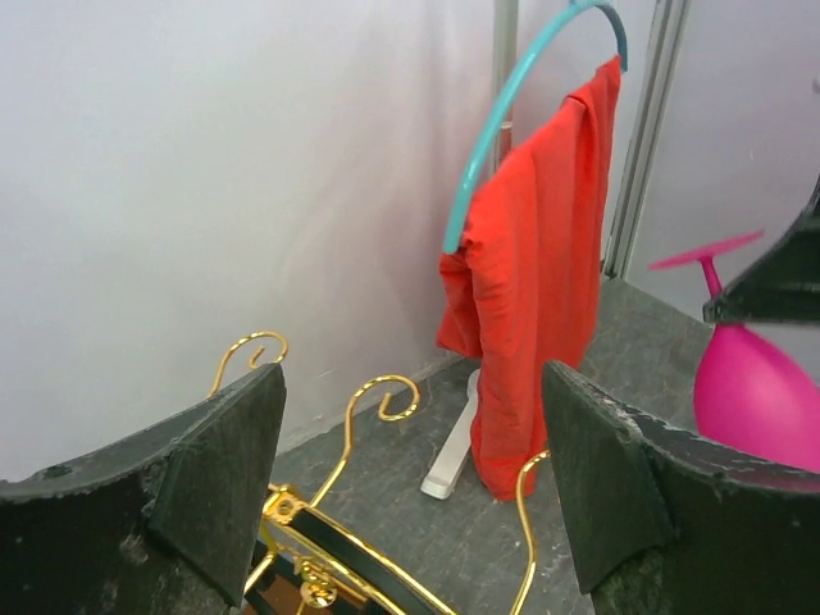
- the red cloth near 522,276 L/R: Right
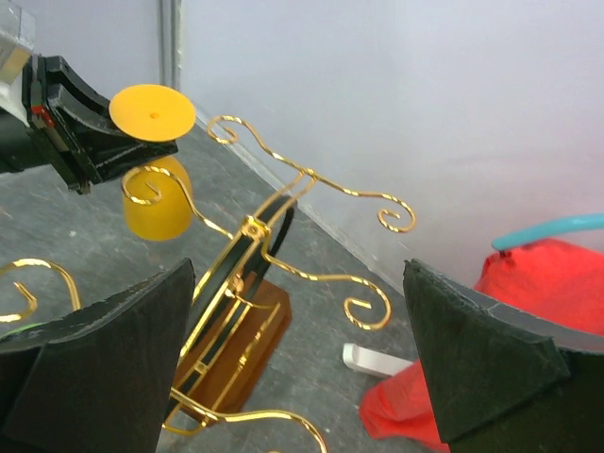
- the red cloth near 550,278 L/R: Right
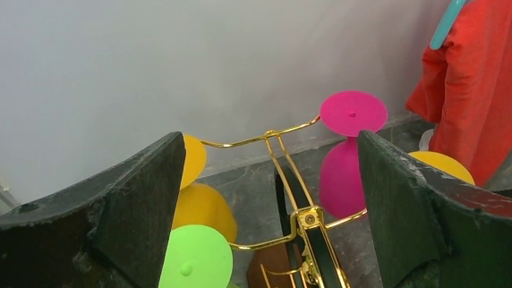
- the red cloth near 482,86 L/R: Right
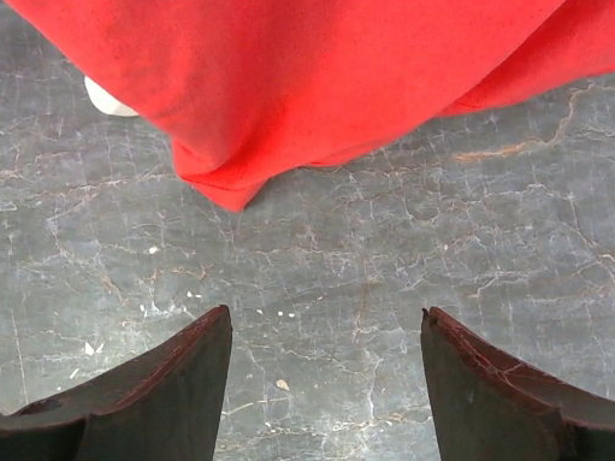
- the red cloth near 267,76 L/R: Left
